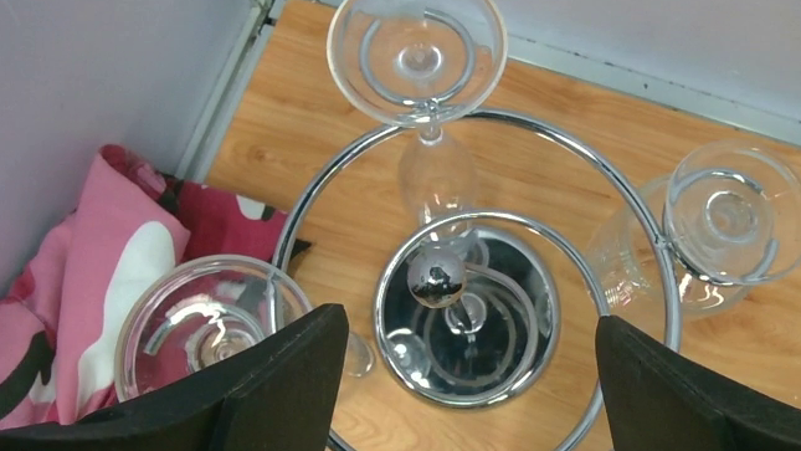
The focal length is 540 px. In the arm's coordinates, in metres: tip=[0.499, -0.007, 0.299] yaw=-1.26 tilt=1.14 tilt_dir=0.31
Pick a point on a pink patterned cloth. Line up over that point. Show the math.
Pink patterned cloth: pixel (25, 373)
Where the gripper would land: (471, 372)
Gap right in the image ≈ -0.277 m
Gap up in the image ≈ -0.013 m
Image right, in the arm's axes = (cos(yaw), sin(yaw)) = (cos(-1.26), sin(-1.26)) = (0.306, -0.952)
Image up, in the arm's axes = (-sin(yaw), cos(yaw)) = (0.952, 0.306)
Move = gap right × image right + gap up × image up = -0.277 × (0.306, -0.952) + (-0.013) × (0.952, 0.306) = (-0.097, 0.260) m
Goal = tip + move = (0.499, -0.007) + (-0.097, 0.260) = (0.402, 0.253) m
Length of the move = √((-0.097)² + 0.260²) = 0.278 m
Already lined up (within 0.02 m)? 0.278 ≥ 0.02, so no
